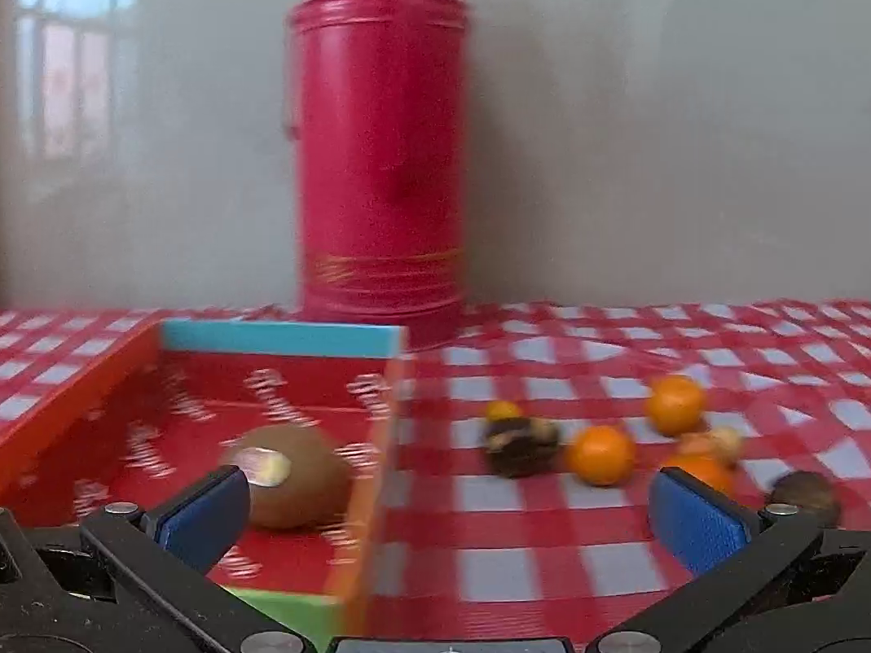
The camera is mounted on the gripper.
With x increasing rightward in the image, would sorting the list [the brown kiwi at x=297, y=475, the dark fruit at x=521, y=444] by ascending x leave it unchanged?
Yes
When painting this scene from back to front, would the brown kiwi at x=297, y=475 be painted before the tall red thermos at x=383, y=129?
No
Does a tool sliding straight from the tall red thermos at x=383, y=129 to the dark fruit at x=521, y=444 move toward the image's left edge?
No
